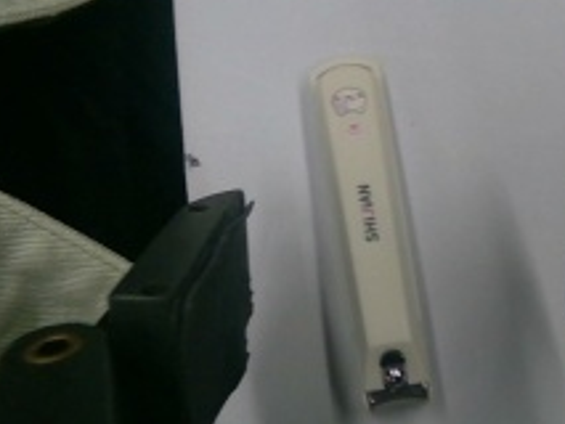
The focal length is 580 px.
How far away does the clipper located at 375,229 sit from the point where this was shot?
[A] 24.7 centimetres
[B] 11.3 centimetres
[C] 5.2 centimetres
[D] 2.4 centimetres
B
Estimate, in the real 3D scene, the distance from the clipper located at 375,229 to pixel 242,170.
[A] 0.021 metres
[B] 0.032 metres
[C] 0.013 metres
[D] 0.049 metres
B
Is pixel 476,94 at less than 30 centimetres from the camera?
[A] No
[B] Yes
B
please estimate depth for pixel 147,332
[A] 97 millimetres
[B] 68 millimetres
B
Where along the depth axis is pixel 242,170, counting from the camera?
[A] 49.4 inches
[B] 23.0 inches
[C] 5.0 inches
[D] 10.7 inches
C
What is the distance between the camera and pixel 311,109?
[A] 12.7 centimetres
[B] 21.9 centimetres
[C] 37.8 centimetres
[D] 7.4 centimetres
A
